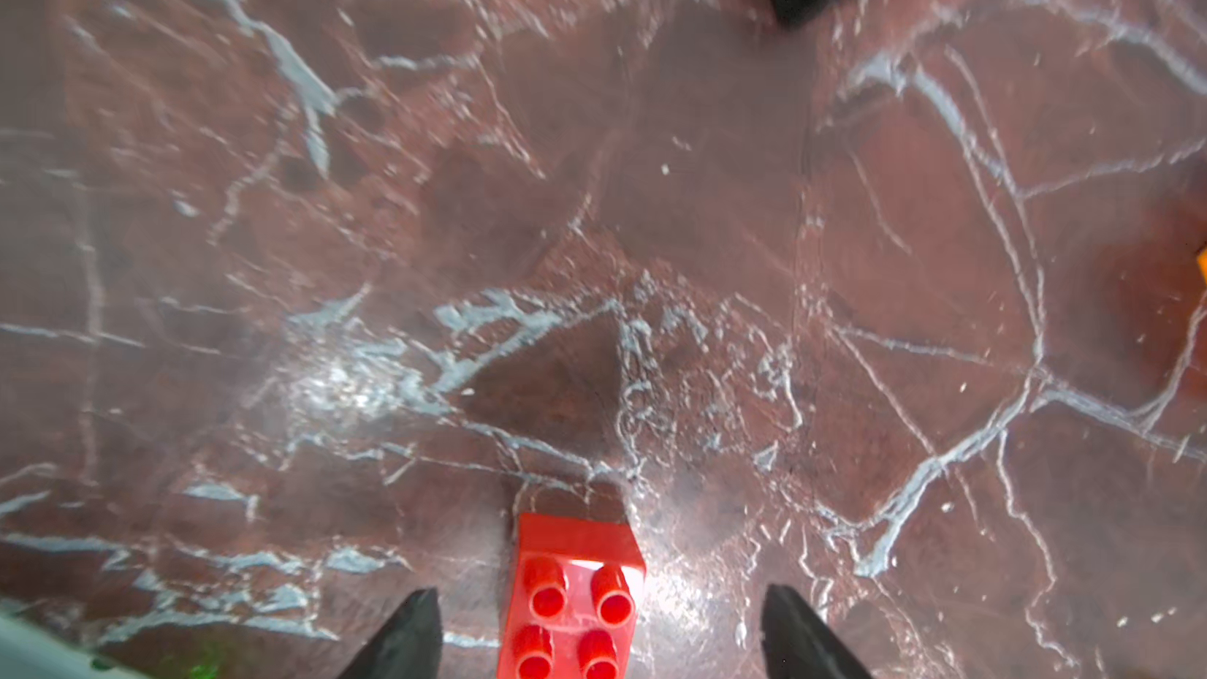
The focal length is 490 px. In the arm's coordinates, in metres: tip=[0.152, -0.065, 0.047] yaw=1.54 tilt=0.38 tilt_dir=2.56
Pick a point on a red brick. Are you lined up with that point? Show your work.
Red brick: at (570, 607)
Going straight down, the gripper lands at: (575, 528)
Offset right in the picture ≈ -0.003 m
Offset up in the picture ≈ -0.014 m
Picture right, in the arm's axes = (cos(yaw), sin(yaw)) = (cos(1.54), sin(1.54)) = (0.031, 1.000)
Picture up, in the arm's axes = (-sin(yaw), cos(yaw)) = (-1.000, 0.031)
Move = offset right × picture right + offset up × picture up = -0.003 × (0.031, 1.000) + (-0.014) × (-1.000, 0.031) = (0.014, -0.003) m
New position = tip + move = (0.152, -0.065) + (0.014, -0.003) = (0.166, -0.068) m
Distance to move = √(0.014² + (-0.003)²) = 0.014 m
Lined up (within 0.02 m)? 0.014 < 0.02, so yes
